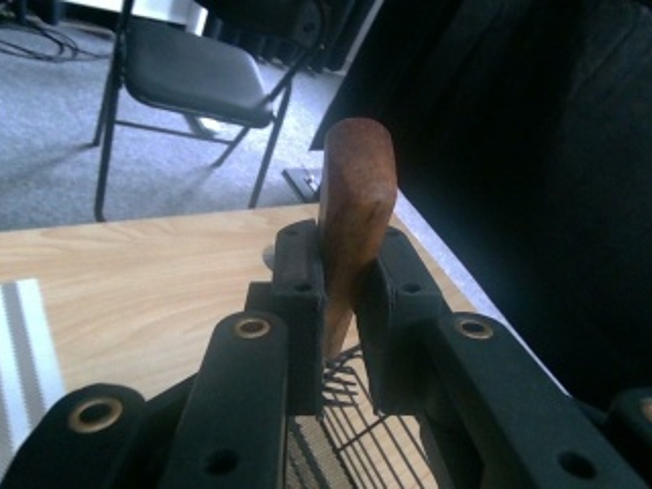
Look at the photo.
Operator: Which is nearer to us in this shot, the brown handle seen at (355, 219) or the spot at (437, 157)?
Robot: The brown handle seen at (355, 219).
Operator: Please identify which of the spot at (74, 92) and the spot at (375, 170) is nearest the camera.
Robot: The spot at (375, 170).
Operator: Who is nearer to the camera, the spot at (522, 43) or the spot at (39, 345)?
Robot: The spot at (39, 345).
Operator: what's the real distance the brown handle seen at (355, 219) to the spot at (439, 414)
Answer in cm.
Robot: 3.6 cm.
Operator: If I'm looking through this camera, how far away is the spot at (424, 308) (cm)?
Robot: 7.8 cm.
